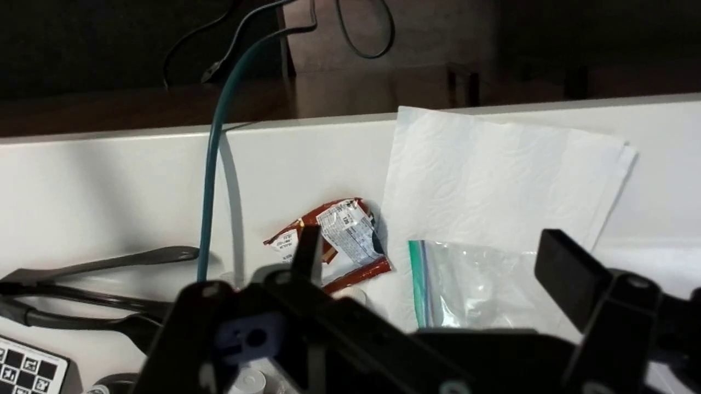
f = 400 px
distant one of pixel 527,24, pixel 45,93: pixel 45,93
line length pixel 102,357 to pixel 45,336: 2.7 inches
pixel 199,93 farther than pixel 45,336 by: 26.2 inches
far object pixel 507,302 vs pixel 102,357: pixel 102,357
